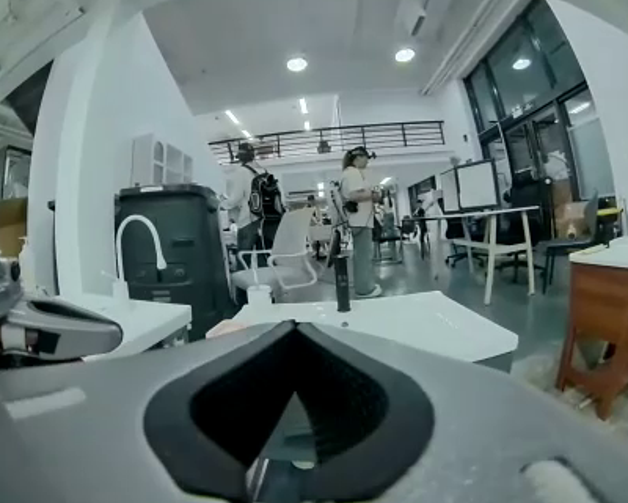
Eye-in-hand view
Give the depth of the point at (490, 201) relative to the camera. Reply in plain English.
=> Maybe 6.1 ft.
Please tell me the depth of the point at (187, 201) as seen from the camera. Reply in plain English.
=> The camera is 3.8 ft from the point at (187, 201).
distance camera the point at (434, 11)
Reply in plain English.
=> Somewhere near 10.8 ft.
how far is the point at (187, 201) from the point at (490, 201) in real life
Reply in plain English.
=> My estimate is 7.9 ft.
